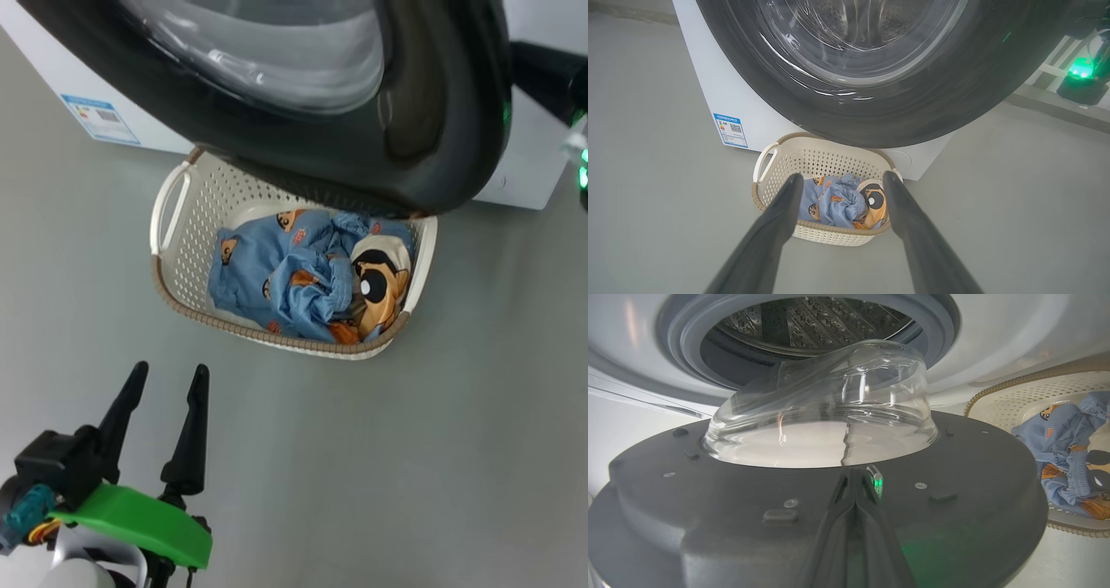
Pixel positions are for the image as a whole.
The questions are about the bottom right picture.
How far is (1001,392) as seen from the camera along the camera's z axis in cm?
34.8

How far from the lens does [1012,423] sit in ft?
1.386

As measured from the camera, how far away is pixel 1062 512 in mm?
294

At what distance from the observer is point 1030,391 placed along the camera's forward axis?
1.062 ft

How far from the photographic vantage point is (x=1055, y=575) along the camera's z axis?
0.390m

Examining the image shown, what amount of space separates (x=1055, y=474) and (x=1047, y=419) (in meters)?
0.126

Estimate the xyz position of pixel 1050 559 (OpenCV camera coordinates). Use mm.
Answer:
(429, 253, 400)

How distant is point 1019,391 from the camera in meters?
0.333

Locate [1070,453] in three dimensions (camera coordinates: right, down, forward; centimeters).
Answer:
(33.3, 1.9, 28.6)

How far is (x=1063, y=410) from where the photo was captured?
12.88 inches

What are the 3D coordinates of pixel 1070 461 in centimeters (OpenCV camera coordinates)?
(32.0, 3.1, 27.5)

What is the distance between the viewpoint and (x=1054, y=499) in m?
0.293

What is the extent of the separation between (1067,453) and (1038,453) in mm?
90

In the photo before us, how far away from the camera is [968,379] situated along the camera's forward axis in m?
0.295
